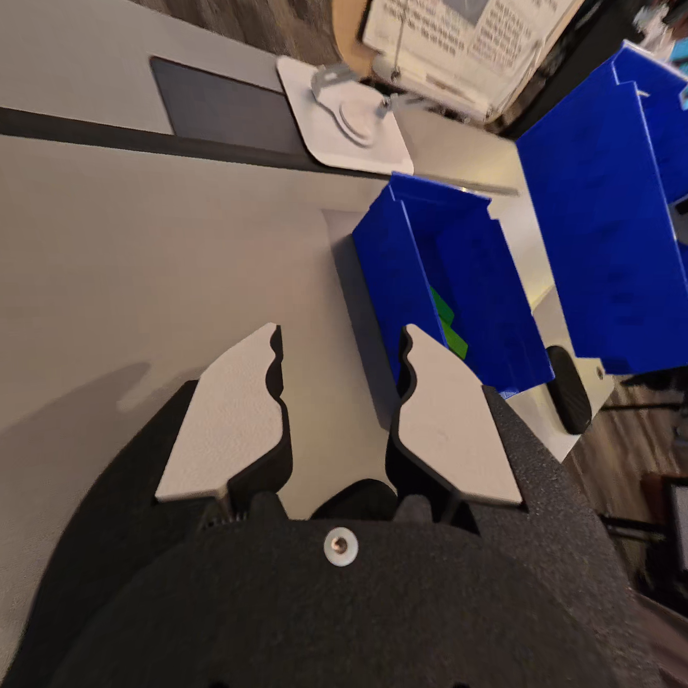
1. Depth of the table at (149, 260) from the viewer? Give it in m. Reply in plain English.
I'd estimate 0.256 metres.
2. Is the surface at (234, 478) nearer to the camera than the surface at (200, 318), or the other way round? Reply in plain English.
the surface at (234, 478)
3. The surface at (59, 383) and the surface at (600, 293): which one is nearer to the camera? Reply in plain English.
The surface at (59, 383), it seems.
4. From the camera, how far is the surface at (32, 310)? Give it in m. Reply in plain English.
The depth is 0.207 metres.
